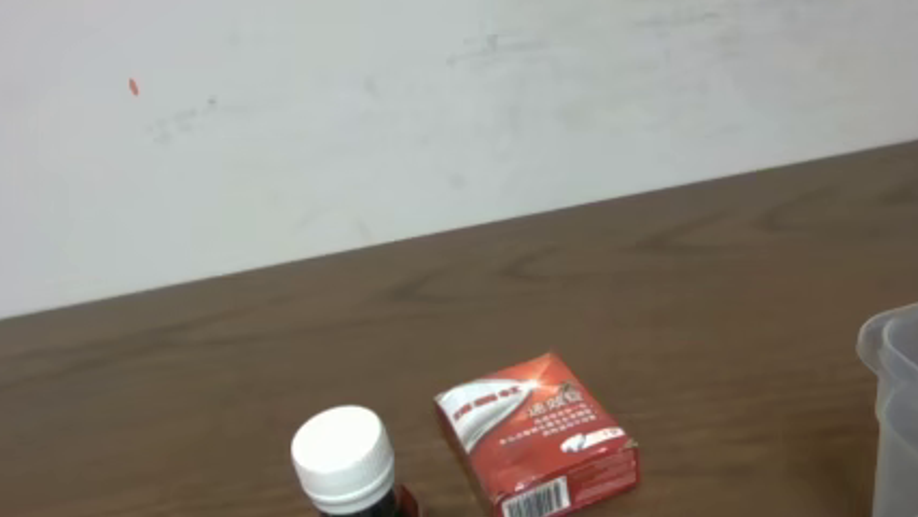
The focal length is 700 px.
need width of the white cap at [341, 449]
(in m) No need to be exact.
Approx. 0.03 meters.
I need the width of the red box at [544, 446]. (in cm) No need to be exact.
Approx. 7 centimeters.
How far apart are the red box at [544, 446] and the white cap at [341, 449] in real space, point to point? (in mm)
Approx. 120 millimeters.
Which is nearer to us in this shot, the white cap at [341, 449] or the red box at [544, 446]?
The white cap.
